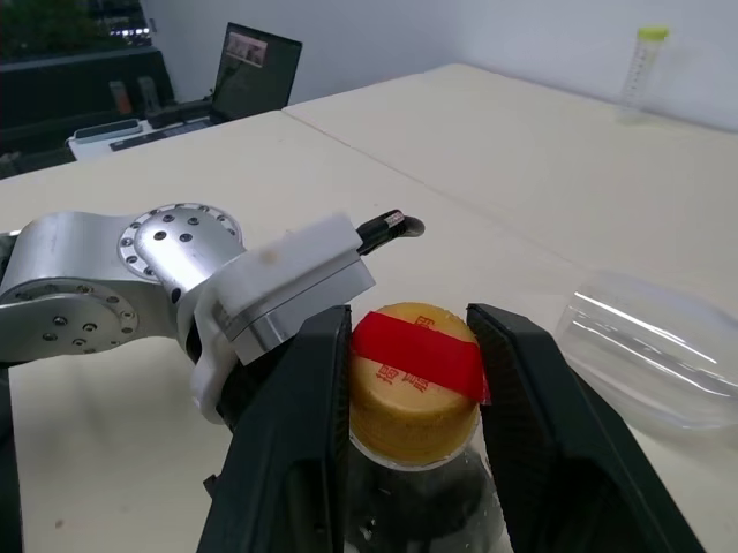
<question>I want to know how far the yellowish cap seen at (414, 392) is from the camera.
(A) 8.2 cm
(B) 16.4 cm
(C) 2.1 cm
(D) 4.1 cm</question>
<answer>A</answer>
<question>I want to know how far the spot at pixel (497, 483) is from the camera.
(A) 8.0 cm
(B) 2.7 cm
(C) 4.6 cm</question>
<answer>A</answer>
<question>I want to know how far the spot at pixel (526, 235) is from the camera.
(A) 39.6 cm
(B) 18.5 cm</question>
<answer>A</answer>
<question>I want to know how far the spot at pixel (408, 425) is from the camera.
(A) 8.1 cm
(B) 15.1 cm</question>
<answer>A</answer>
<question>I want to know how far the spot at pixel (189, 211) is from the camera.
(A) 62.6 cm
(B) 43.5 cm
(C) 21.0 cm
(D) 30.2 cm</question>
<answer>C</answer>
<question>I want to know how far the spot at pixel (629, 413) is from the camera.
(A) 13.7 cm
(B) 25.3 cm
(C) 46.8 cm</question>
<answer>B</answer>
